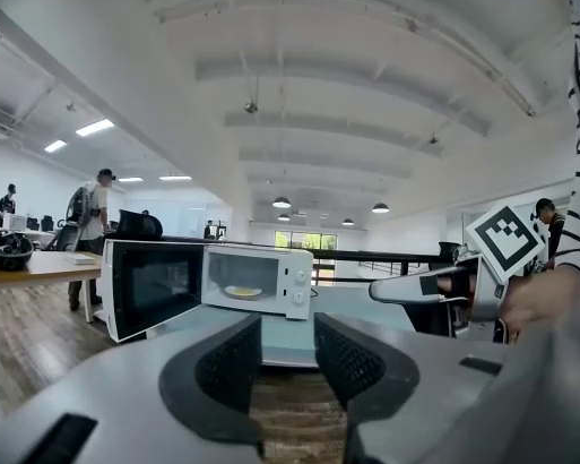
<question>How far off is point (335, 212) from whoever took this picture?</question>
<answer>approximately 6398 mm</answer>
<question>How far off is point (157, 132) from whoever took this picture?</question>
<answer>approximately 1756 mm</answer>
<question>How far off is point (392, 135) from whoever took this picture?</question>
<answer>approximately 3329 mm</answer>
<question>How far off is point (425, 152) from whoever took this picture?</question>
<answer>approximately 3522 mm</answer>
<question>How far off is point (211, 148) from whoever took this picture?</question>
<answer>approximately 3264 mm</answer>
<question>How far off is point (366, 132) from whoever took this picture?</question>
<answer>approximately 3372 mm</answer>
